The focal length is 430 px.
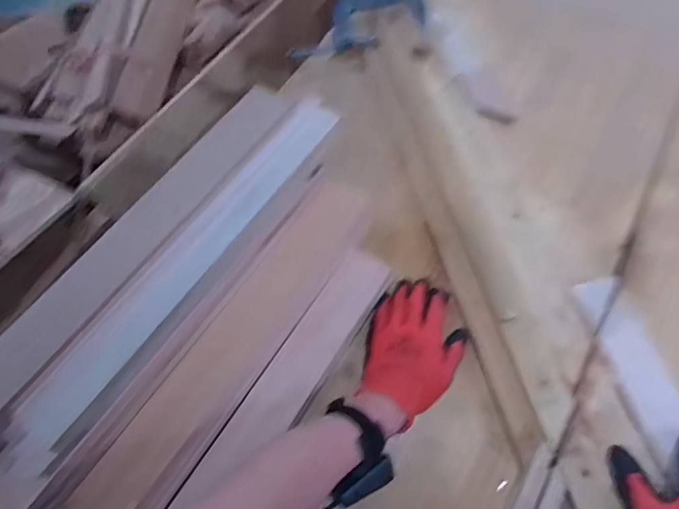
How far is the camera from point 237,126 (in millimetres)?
497

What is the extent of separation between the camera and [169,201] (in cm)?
45.9

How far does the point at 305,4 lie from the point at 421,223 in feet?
2.803

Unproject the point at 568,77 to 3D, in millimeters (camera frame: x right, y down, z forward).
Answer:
(392, -303, 739)

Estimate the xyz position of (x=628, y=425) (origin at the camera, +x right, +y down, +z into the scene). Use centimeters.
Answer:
(31.4, 18.6, 47.0)

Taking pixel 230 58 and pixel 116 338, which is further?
pixel 230 58

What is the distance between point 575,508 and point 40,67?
150.0cm

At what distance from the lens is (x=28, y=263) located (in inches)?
33.68

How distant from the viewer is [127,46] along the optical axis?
3.613 feet

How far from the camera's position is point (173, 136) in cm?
99.7

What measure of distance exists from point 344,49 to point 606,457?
746mm

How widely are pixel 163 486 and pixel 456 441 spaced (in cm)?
31.5

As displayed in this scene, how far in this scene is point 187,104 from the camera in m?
0.990

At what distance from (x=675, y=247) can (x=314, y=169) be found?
19.54 inches

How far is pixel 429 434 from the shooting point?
502 millimetres

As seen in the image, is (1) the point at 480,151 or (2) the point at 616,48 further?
(2) the point at 616,48

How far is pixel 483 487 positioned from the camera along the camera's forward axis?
47.4 cm

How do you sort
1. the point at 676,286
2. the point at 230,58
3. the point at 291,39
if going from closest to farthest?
the point at 676,286 < the point at 230,58 < the point at 291,39

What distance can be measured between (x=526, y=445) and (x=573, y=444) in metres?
0.046

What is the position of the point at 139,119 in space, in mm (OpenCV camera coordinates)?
(-488, -329, 1055)

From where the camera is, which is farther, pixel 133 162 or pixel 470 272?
pixel 133 162

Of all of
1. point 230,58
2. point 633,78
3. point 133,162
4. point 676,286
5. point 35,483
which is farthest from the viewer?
point 230,58

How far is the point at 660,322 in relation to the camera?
1.761 ft
